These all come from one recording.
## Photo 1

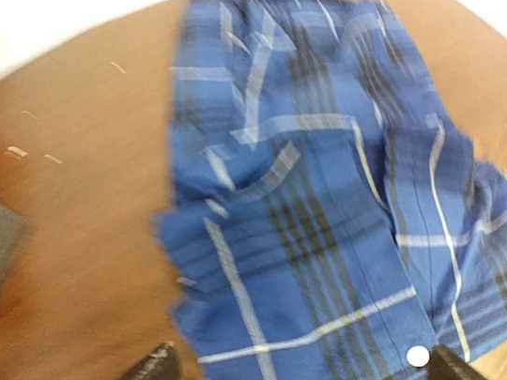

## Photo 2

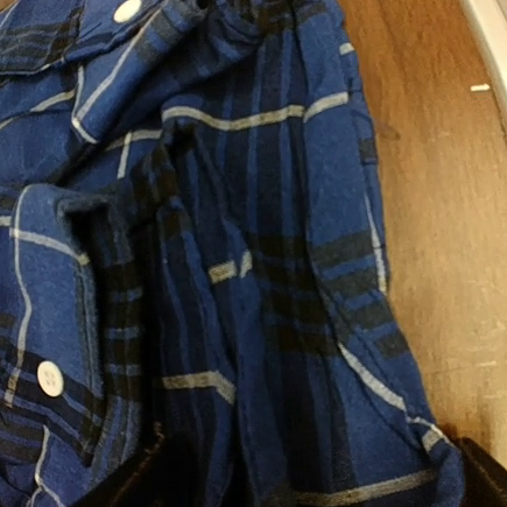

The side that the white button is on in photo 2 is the left.
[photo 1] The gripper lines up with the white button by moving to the right.
